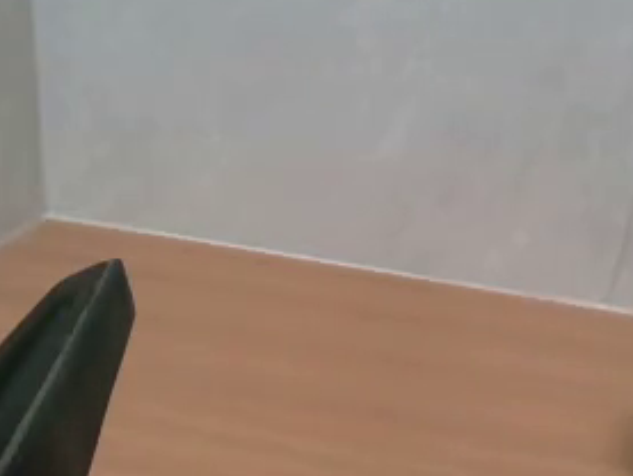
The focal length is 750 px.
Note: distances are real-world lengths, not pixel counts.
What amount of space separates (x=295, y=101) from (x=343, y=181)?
0.118 metres

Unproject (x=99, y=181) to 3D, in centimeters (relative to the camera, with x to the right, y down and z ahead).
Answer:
(-29.7, -7.5, 104.3)

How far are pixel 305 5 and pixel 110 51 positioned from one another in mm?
258

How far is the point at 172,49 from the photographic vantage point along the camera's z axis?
960mm

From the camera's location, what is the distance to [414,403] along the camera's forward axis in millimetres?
698

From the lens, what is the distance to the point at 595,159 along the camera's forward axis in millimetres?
912

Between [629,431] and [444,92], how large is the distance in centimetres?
45.4

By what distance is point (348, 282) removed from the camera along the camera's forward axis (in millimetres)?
963

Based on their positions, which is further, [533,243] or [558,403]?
[533,243]

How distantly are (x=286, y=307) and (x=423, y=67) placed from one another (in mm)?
333

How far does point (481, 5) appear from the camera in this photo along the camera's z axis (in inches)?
34.46

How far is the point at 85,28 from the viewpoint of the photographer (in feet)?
3.189

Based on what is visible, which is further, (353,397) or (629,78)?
(629,78)

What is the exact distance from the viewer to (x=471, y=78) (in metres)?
0.905

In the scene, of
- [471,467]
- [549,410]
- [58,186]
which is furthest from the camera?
[58,186]

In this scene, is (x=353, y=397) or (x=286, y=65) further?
(x=286, y=65)

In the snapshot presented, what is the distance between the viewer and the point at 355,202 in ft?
3.241

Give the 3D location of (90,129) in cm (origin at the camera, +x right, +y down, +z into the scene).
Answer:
(-30.0, -14.3, 101.8)

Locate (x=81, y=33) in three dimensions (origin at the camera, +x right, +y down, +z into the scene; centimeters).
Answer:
(-29.6, -25.6, 97.5)

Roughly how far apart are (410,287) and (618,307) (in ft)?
0.935

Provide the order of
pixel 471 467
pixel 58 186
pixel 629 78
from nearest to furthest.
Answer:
1. pixel 471 467
2. pixel 629 78
3. pixel 58 186

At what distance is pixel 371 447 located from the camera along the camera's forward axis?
62.9cm

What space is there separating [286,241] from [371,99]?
225 mm
